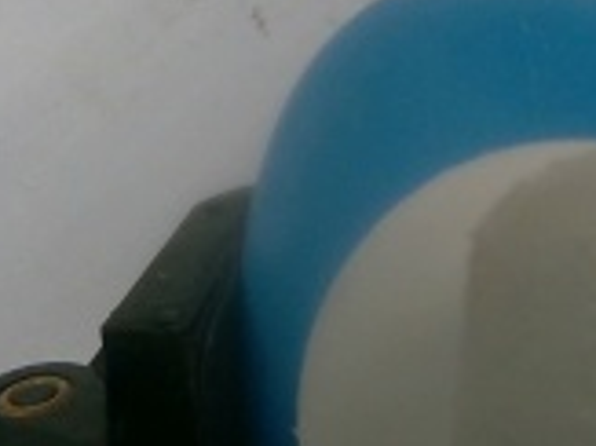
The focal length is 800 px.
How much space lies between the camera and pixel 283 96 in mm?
236

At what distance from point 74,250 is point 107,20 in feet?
0.226

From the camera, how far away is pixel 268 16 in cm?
23.5

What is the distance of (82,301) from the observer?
24.8 centimetres

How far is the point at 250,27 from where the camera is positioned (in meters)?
0.236

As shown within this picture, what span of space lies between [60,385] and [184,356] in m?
0.012

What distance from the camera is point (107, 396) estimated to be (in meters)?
0.074

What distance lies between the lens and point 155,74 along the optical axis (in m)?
0.241

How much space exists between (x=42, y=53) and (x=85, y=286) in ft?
0.231

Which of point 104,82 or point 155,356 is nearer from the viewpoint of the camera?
point 155,356

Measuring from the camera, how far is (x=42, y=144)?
247 millimetres

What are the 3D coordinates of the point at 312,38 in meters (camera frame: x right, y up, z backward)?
(0.005, 0.054, -0.234)

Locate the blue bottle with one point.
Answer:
[499, 100]

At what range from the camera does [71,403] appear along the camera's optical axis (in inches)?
2.87

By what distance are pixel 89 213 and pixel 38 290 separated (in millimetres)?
28

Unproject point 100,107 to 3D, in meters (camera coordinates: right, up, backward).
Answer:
(-0.057, 0.034, -0.244)
